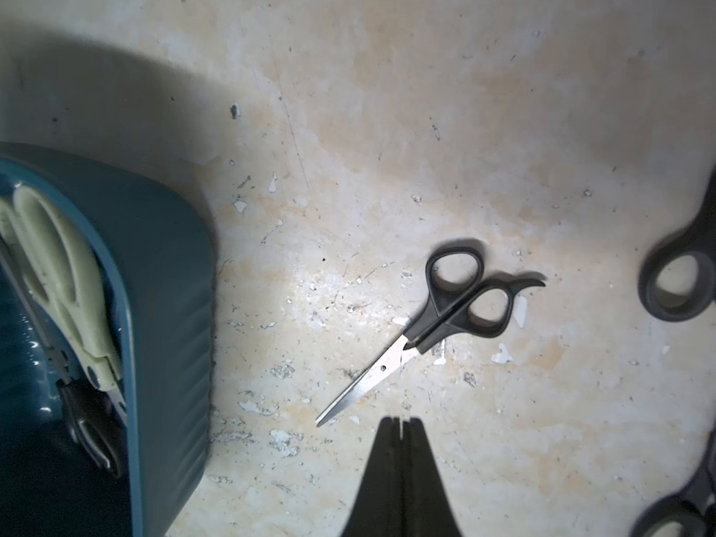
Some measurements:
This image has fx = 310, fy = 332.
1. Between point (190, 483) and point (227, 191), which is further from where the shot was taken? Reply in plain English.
When point (227, 191) and point (190, 483) are compared by camera distance, the farther is point (190, 483).
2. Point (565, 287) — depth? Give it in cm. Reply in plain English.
The camera depth at point (565, 287) is 15.0 cm.
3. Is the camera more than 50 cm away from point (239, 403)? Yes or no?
No.
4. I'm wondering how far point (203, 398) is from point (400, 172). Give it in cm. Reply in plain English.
From point (400, 172) to point (203, 398) it is 18.1 cm.
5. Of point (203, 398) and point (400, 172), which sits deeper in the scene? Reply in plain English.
Of the pair point (203, 398) and point (400, 172), the one farther out is point (203, 398).
